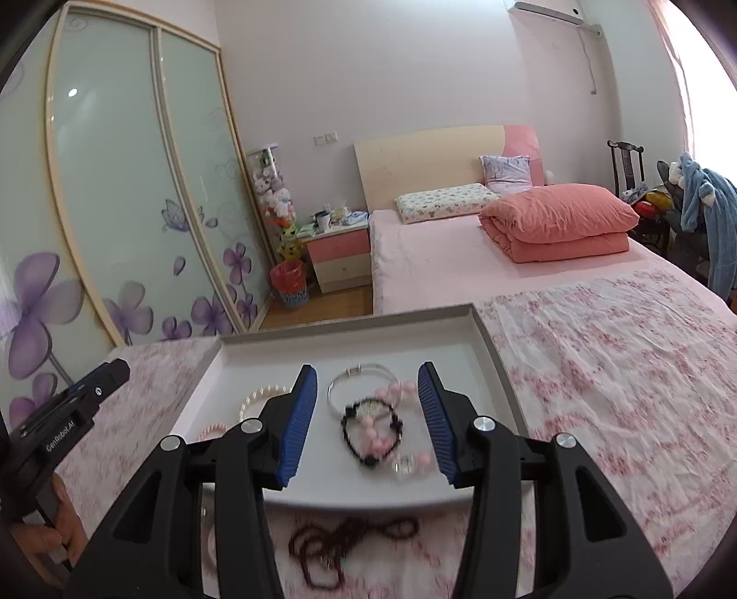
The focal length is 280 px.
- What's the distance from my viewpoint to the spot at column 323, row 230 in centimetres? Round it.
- around 194 centimeters
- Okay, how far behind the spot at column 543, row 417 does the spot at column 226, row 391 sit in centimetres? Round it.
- around 11 centimeters
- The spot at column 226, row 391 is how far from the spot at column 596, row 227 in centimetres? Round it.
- around 131 centimeters
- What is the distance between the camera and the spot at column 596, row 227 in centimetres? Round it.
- around 86 centimeters
